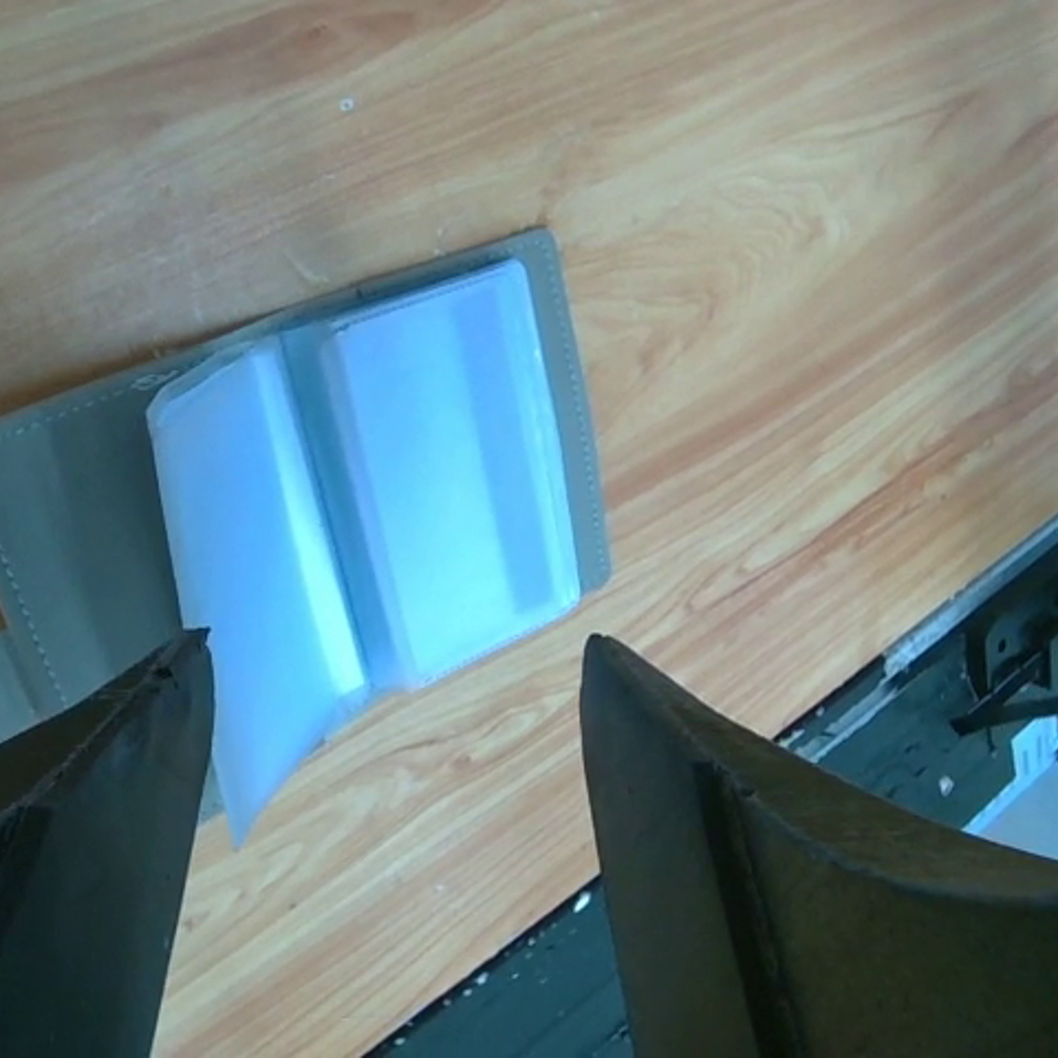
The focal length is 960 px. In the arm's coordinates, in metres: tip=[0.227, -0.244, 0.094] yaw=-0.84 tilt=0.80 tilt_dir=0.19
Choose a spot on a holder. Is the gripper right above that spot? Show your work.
Holder: pixel (378, 497)
Spot straight below the gripper: (249, 555)
Gap right in the image ≈ 0.034 m
Gap up in the image ≈ 0.010 m
Image right, in the arm's axes = (cos(yaw), sin(yaw)) = (cos(-0.84), sin(-0.84)) = (0.667, -0.745)
Image up, in the arm's axes = (-sin(yaw), cos(yaw)) = (0.745, 0.667)
Move = gap right · image right + gap up · image up = 0.034 · (0.667, -0.745) + 0.010 · (0.745, 0.667) = (0.030, -0.019) m
Target = tip + move = (0.227, -0.244) + (0.030, -0.019) = (0.257, -0.263) m
Distance to move = √(0.030² + (-0.019)²) = 0.036 m
Lined up (within 0.02 m)? 0.036 ≥ 0.02, so no
